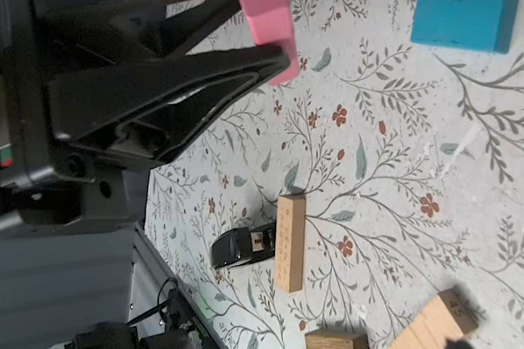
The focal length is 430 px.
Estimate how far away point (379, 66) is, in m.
0.319
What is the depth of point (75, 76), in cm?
13.2
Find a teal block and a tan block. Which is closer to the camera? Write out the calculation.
Teal block: at (461, 19), depth ≈ 24.9 cm
Tan block: at (293, 208), depth ≈ 37.5 cm
Compare the depths: 24.9 < 37.5
Closer to the camera: teal block
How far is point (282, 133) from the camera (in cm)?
41.7
